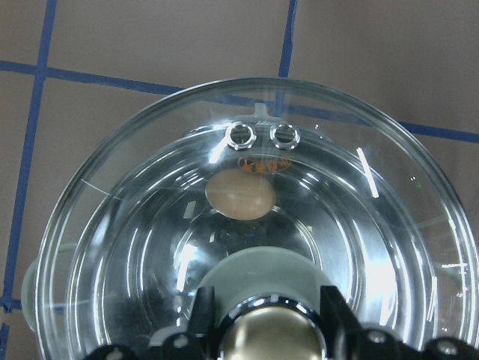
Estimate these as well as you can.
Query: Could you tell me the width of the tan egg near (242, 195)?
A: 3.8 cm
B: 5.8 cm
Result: B
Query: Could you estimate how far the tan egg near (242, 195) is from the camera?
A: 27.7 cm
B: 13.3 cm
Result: A
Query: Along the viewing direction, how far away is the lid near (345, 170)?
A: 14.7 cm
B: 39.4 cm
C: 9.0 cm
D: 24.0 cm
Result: D
